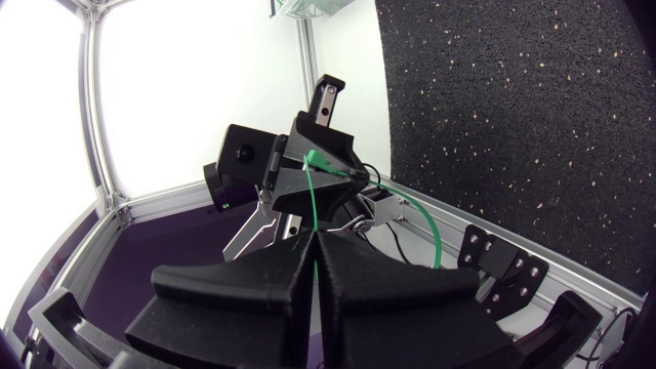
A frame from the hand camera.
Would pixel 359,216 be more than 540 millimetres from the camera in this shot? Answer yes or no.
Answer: no
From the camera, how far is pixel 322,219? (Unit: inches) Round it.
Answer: Roughly 7 inches.
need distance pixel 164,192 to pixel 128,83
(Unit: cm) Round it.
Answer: Around 37 centimetres.
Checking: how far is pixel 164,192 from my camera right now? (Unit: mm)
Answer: Roughly 615 millimetres.
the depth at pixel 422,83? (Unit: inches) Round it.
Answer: That's 14 inches.
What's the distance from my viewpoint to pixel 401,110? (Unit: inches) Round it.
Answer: Maybe 17 inches.
